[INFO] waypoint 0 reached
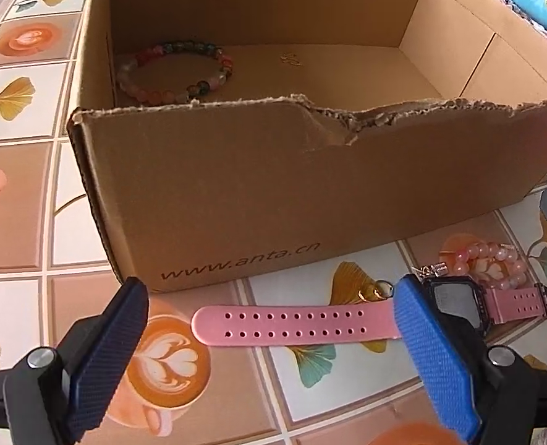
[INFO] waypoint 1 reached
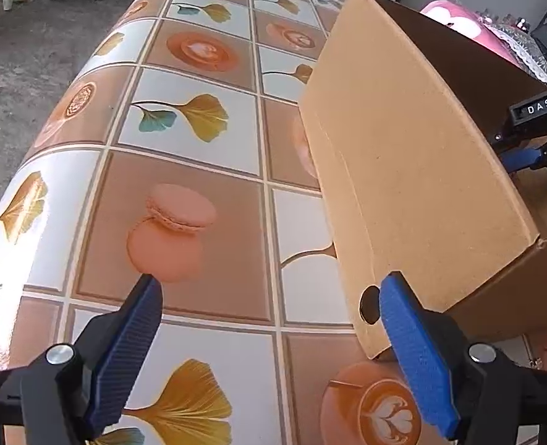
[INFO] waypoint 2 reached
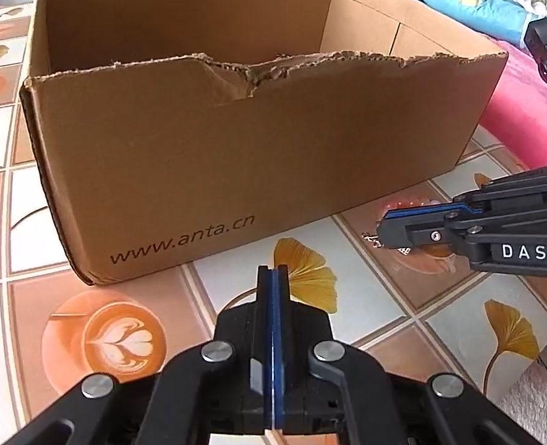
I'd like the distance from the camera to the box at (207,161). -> 0.153 metres
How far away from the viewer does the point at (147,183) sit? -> 0.145 metres
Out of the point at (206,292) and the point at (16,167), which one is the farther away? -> the point at (16,167)
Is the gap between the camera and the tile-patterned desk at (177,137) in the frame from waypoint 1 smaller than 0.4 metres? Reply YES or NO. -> YES
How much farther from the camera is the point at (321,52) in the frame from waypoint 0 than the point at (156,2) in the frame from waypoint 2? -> 0.047 metres
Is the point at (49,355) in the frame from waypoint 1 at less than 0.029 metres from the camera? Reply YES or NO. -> NO
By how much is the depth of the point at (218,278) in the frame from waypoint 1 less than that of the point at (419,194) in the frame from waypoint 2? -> 0.085 metres
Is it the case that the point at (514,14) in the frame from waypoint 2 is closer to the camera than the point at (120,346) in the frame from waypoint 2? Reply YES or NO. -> NO
